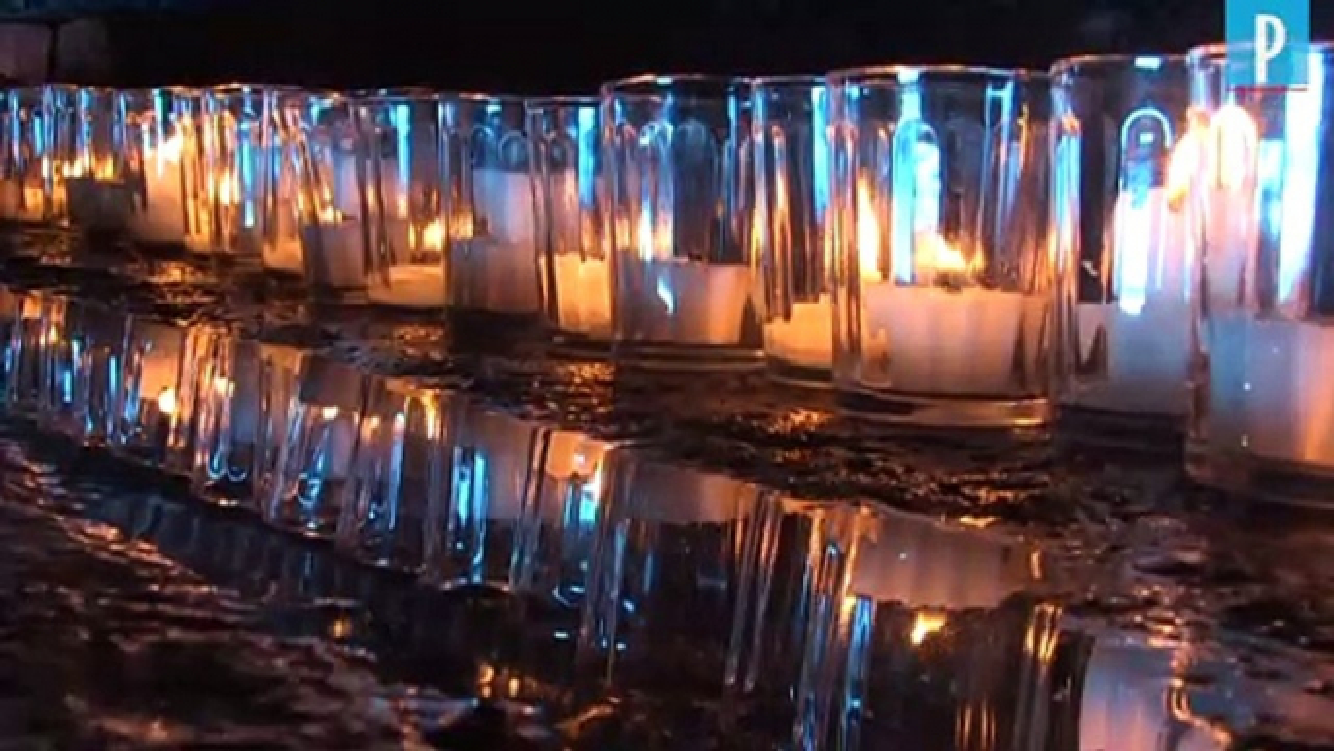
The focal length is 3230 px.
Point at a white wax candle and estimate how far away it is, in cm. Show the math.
Pixel: (949, 337)
Edge pixels: (866, 331), (1039, 341)
Size in the image = √((1039 - 866)² + (341 - 331)²) = 173 px
Physical size ≈ 4.5 cm
Depth = focal length · physical size / size in the image = 3230 · 4.5 / 173 = 84.0 cm
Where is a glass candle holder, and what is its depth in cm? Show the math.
Pixel: (1123, 236)
Edge pixels: (1123, 57), (1123, 419)
Size in the image = 419 - 57 = 362 px
Physical size ≈ 9.1 cm
Depth = focal length · physical size / size in the image = 3230 · 9.1 / 362 = 81.2 cm
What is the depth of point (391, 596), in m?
0.94
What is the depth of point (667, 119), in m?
0.97
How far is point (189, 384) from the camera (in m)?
1.11
